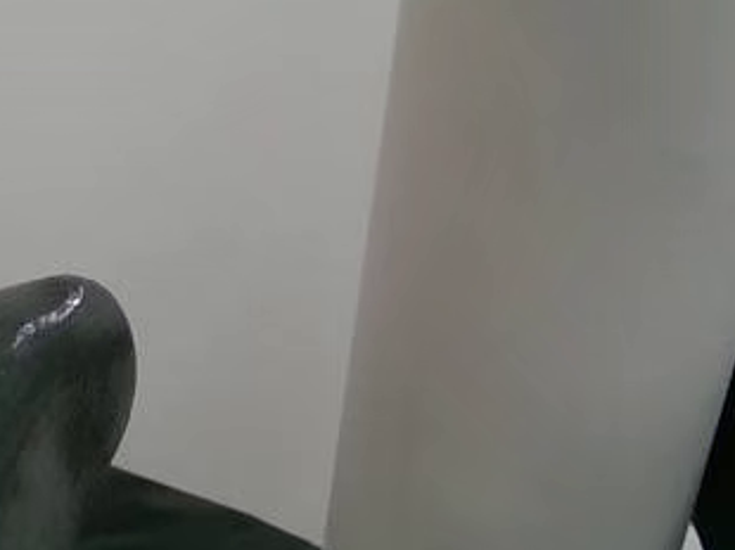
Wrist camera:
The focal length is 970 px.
Q: For the log: distance between pixel (579, 413) and pixel (278, 15)?
Options: 44.5 centimeters | 135.9 centimeters | 237.5 centimeters | 77.8 centimeters
A: 77.8 centimeters
Q: Find the depth of pixel (491, 50).
Options: 6.9 centimeters | 11.9 centimeters
A: 6.9 centimeters
Q: Guess how far pixel (278, 15) is from the lens.
Options: 174.0 centimeters | 373.6 centimeters | 81.0 centimeters | 802.5 centimeters
A: 81.0 centimeters
Q: how far away is pixel (546, 529) from the camera in this shot
Options: 7.6 centimeters | 4.1 centimeters | 26.6 centimeters | 14.3 centimeters
A: 7.6 centimeters
Q: distance from camera to pixel (672, 465)?
Options: 7.8 centimeters | 16.2 centimeters | 5.4 centimeters | 11.2 centimeters
A: 7.8 centimeters
Q: Can you measure pixel (475, 50) to pixel (672, 465)?
Options: 7.8 centimeters | 11.5 centimeters | 5.3 centimeters | 3.6 centimeters
A: 3.6 centimeters
